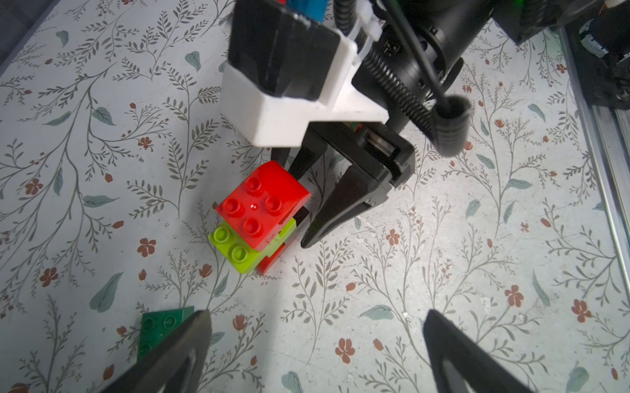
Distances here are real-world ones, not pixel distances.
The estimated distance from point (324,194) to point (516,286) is 8 inches.
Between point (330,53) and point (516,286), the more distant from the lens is point (516,286).
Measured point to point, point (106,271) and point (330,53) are 10 inches apart.
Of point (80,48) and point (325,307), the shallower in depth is point (325,307).
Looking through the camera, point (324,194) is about 9 inches away.
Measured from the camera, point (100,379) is 7 inches away.
